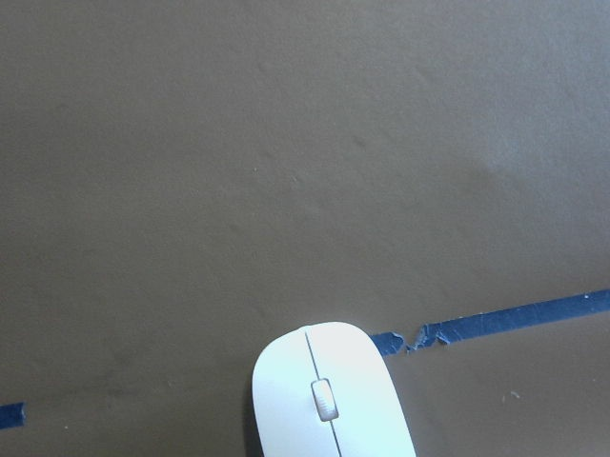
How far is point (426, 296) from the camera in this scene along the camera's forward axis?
196 mm

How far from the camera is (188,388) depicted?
0.620 feet

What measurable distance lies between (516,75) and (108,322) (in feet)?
0.690

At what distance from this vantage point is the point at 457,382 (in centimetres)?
19.5

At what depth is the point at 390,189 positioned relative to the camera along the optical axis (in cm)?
19.6

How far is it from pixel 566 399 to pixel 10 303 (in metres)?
0.245

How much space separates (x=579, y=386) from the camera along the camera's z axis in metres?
0.198

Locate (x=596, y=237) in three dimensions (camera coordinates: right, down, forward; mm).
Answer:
(132, 3, 200)

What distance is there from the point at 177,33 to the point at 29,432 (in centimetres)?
18.2

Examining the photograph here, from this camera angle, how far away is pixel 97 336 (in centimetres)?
18.8

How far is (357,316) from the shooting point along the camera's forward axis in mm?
194

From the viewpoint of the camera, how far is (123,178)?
0.624ft

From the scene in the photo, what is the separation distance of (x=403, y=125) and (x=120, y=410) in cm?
17.4

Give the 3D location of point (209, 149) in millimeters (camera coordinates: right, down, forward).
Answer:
(-42, -36, 193)

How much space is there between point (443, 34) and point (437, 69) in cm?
1.6

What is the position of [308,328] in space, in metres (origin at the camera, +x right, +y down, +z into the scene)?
(0.001, 0.040, 0.182)

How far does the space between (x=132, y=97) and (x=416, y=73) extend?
126mm

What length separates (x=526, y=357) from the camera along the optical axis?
197 millimetres
